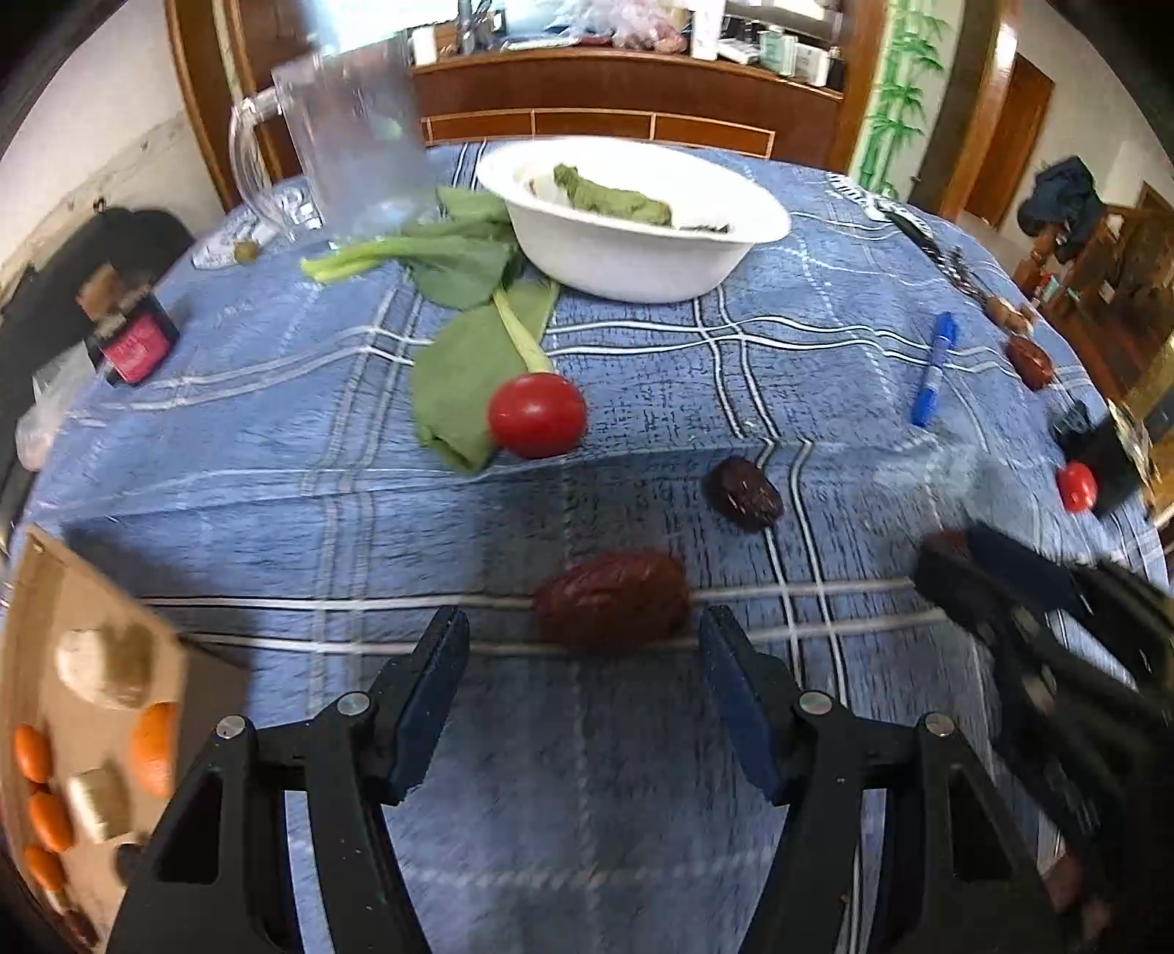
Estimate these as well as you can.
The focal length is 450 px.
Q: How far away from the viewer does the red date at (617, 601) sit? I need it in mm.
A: 116
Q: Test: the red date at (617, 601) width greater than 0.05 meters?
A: no
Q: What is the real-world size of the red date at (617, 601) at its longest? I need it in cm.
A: 4.2
